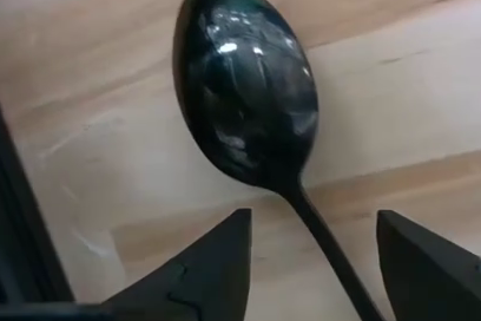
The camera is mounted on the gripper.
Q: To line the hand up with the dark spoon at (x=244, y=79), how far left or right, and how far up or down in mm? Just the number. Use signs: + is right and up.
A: -20, 39
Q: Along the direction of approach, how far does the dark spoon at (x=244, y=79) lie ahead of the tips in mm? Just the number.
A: 12
